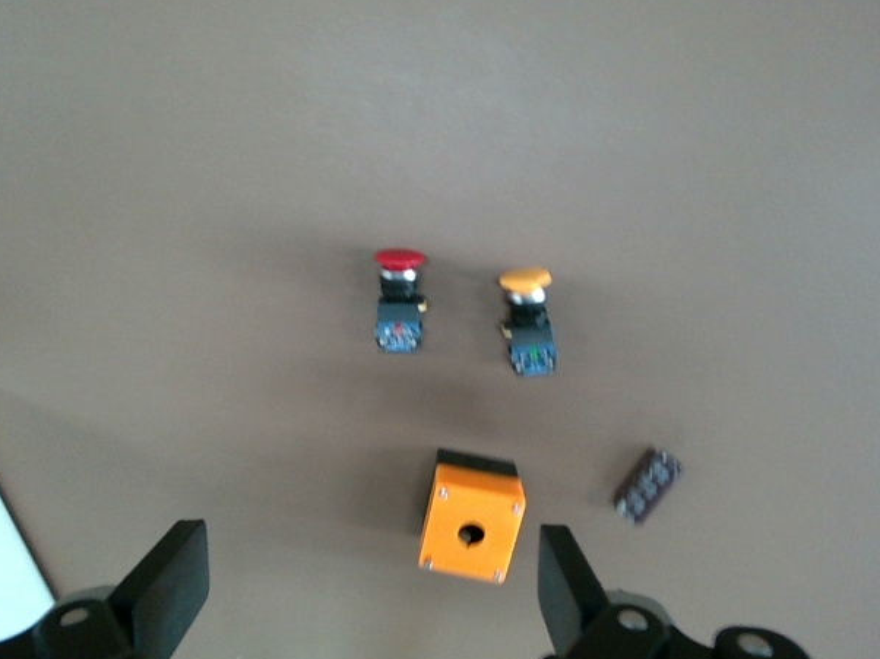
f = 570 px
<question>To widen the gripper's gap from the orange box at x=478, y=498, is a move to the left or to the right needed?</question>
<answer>Left</answer>
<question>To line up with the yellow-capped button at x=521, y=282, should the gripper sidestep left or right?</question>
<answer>Right</answer>
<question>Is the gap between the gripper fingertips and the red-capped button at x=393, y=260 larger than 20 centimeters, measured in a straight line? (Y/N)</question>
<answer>Y</answer>
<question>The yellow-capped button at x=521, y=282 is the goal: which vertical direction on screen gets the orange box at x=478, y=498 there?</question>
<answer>Up</answer>
